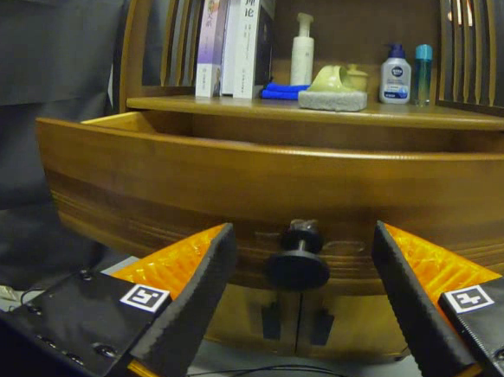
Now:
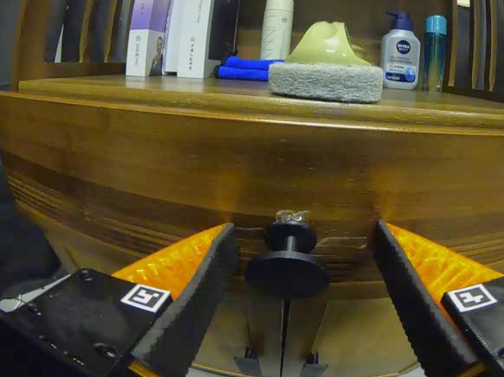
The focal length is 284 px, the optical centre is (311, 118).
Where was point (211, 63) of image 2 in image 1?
[257, 88]
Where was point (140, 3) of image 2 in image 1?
[204, 44]
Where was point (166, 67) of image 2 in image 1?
[223, 90]
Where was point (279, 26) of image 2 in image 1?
[303, 59]
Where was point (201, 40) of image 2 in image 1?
[249, 72]
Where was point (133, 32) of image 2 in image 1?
[200, 65]
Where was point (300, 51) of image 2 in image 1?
[315, 84]
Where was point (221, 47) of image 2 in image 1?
[262, 75]
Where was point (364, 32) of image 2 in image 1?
[369, 59]
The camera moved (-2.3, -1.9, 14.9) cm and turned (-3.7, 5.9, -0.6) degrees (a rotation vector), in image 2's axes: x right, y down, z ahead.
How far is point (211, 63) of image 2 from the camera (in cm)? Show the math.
Match in image 1: (257, 88)
Lens distortion: too large to triangulate
Depth ≈ 33.6 cm
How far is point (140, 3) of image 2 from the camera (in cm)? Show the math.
Match in image 1: (204, 44)
Lens distortion: too large to triangulate
Depth ≈ 26.7 cm
